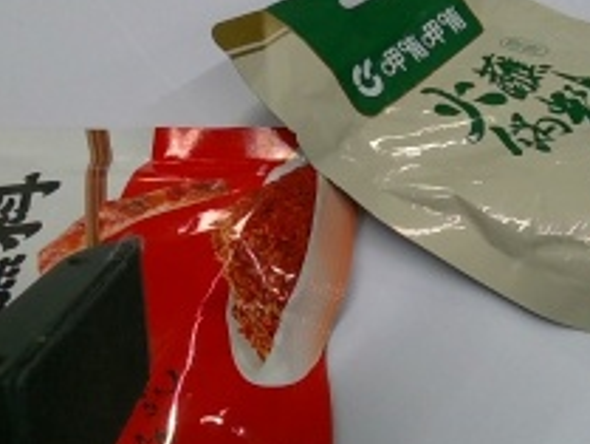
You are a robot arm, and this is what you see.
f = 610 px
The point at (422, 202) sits 16.9 cm from the camera.
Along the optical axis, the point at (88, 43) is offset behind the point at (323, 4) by 3.5 cm.
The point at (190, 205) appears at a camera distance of 16.4 cm.
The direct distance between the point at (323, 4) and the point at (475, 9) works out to 6.5 cm.
